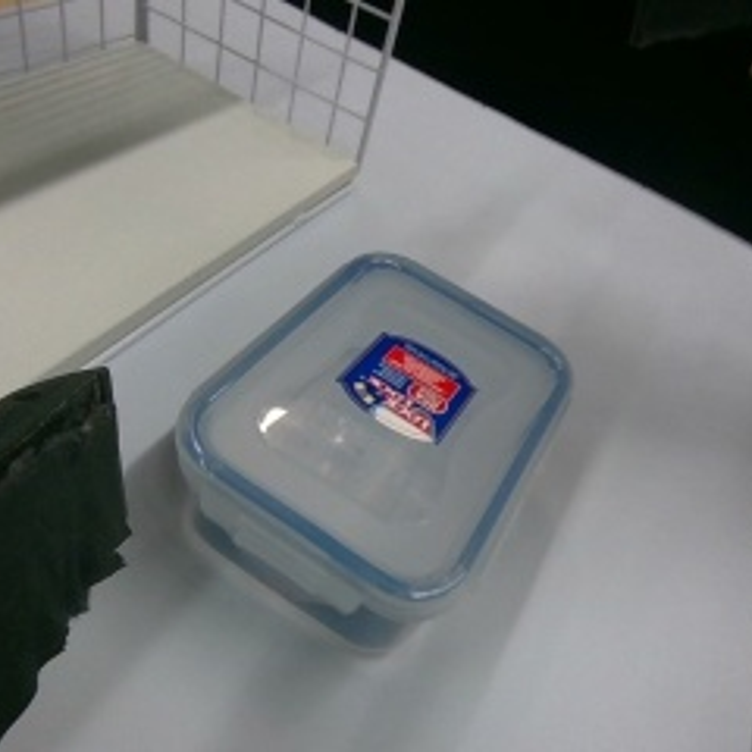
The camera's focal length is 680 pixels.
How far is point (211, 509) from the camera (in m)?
0.185
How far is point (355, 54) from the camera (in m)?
0.484
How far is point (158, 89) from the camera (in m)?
0.362
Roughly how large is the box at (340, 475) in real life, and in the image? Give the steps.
Physical size ≈ 12.8 cm
Endpoints: (269, 601), (450, 282)
Size in pixels = √((450 − 269)² + (601 − 282)²) = 367 px
